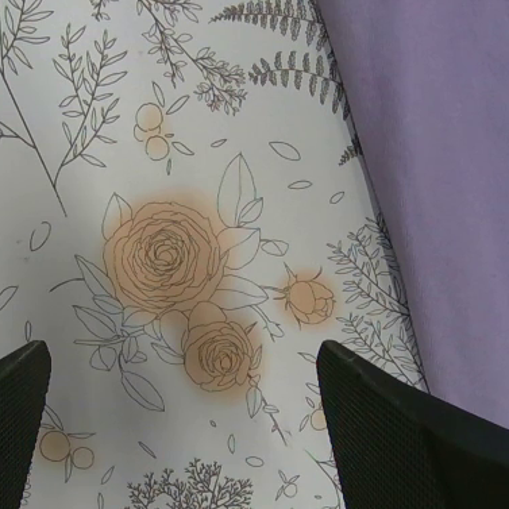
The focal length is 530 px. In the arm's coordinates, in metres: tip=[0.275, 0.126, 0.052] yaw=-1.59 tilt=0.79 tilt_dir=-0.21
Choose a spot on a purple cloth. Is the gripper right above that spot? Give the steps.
Purple cloth: pixel (478, 61)
Going straight down, the gripper lands at: (161, 326)
Gap right in the picture ≈ 0.114 m
Gap up in the picture ≈ 0.095 m
Picture right, in the arm's axes = (cos(yaw), sin(yaw)) = (cos(-1.59), sin(-1.59)) = (-0.019, -1.000)
Picture up, in the arm's axes = (-sin(yaw), cos(yaw)) = (1.000, -0.019)
Move = gap right × picture right + gap up × picture up = 0.114 × (-0.019, -1.000) + 0.095 × (1.000, -0.019) = (0.093, -0.116) m
Goal = tip + move = (0.275, 0.126) + (0.093, -0.116) = (0.368, 0.010) m
Length of the move = √(0.093² + (-0.116)²) = 0.149 m
Lined up (within 0.02 m)? 0.149 ≥ 0.02, so no
